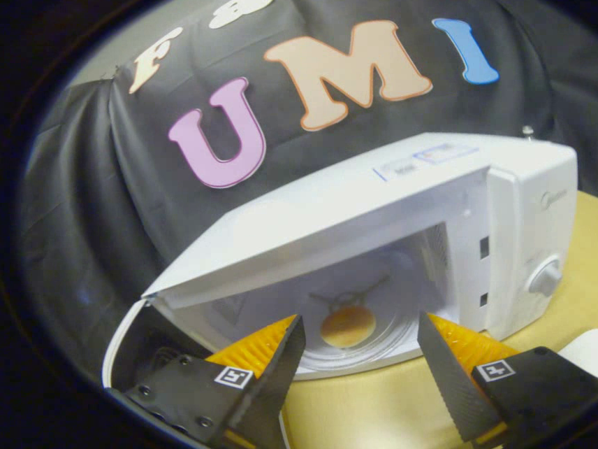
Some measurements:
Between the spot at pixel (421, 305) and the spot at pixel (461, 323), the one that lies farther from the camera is the spot at pixel (421, 305).
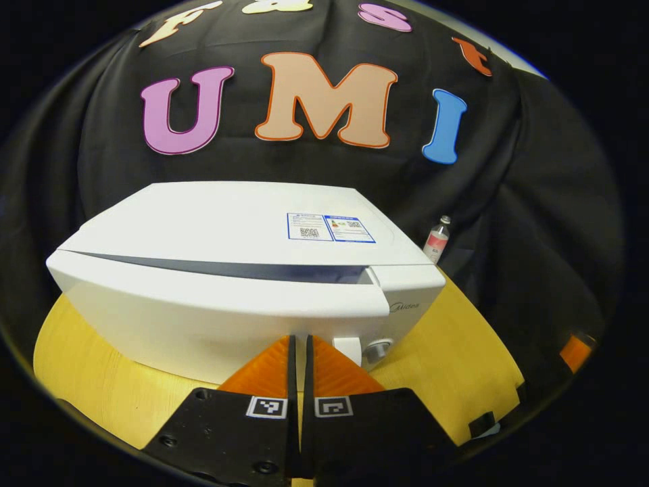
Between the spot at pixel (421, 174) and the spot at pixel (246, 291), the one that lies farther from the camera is the spot at pixel (421, 174).
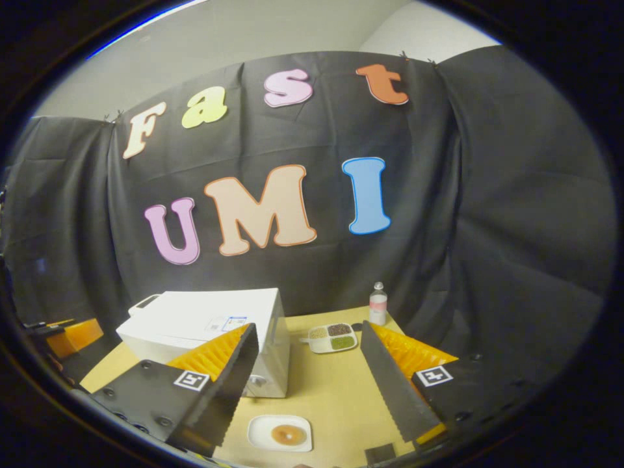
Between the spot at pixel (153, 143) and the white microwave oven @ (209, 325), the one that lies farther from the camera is the spot at pixel (153, 143).
